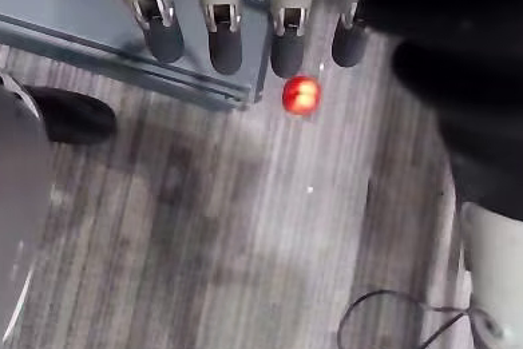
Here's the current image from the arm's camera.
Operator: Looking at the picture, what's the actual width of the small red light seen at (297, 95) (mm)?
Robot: about 60 millimetres
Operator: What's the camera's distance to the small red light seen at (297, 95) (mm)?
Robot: about 619 millimetres
